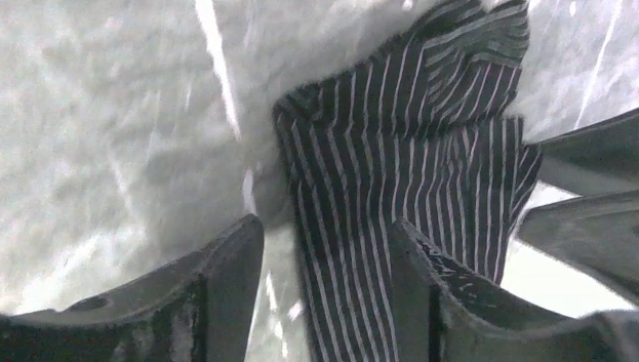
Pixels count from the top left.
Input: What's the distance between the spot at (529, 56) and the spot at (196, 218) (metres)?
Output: 0.15
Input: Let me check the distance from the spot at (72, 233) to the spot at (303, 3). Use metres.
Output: 0.10
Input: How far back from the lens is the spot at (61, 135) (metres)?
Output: 0.12
